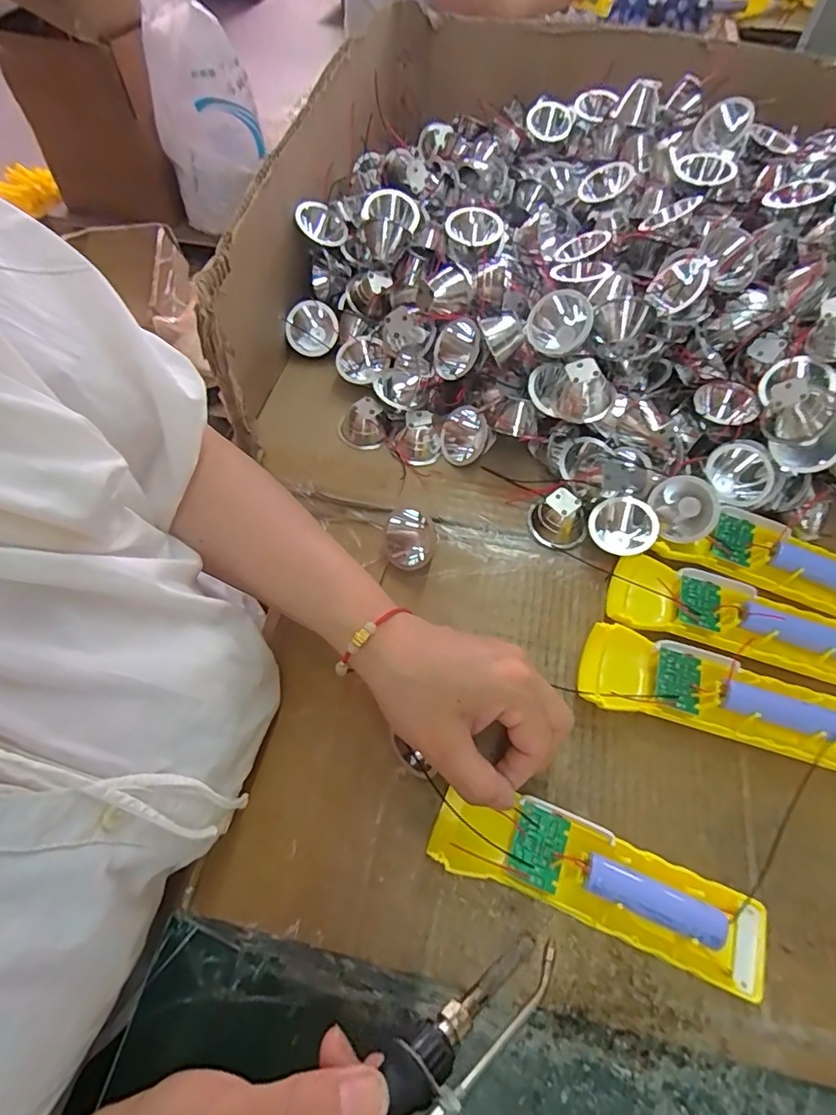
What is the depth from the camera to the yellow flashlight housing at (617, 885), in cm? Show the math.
Edge pixels: (438, 812), (766, 954)
Actual span across the view ≈ 17.3 cm
Apparent span = sqrt((766 - 438)^2 + (954 - 812)^2) = 357 px
Focal length ≈ 550 px
Distance = focal length * actual span / apparent span = 550 * 17.3 / 357 = 26.7 cm
